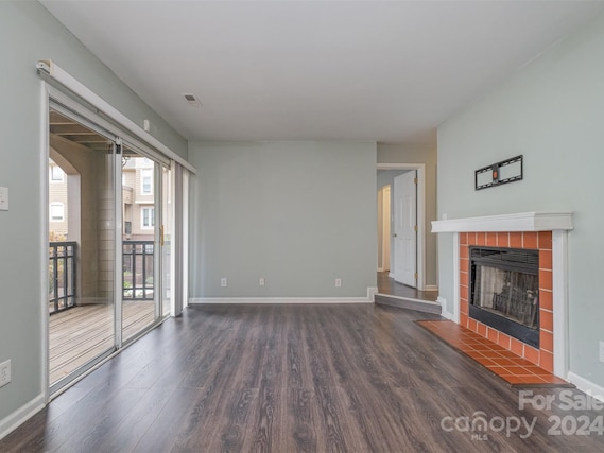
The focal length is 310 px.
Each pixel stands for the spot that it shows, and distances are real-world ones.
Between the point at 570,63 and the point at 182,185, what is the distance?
4214mm

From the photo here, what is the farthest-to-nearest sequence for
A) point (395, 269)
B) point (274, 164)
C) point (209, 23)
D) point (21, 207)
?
point (395, 269), point (274, 164), point (209, 23), point (21, 207)

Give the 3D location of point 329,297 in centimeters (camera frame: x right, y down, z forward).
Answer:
(41, 110, 481)

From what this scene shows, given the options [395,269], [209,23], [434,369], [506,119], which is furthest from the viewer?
[395,269]

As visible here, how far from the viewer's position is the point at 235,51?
93.9 inches

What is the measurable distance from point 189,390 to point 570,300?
9.17ft

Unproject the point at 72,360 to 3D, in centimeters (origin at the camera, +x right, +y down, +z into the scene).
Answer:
(-191, 111, 249)

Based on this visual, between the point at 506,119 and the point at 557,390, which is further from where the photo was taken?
the point at 506,119

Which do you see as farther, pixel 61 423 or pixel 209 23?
pixel 209 23

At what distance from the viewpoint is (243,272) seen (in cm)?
478

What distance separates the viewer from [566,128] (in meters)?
2.36

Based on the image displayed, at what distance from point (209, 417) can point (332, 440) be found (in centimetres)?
73

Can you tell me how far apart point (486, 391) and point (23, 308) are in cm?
299

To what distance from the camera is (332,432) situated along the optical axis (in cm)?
171

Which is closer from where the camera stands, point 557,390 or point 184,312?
point 557,390

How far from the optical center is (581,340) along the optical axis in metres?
2.25

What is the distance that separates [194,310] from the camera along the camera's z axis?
4345 millimetres

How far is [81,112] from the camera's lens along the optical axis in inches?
85.9

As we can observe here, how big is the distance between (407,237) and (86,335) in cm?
483

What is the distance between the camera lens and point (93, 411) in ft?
6.06

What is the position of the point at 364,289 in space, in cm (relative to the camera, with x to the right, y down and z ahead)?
(95, 97, 483)

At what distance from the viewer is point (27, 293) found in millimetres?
1754

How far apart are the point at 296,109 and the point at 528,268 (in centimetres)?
273
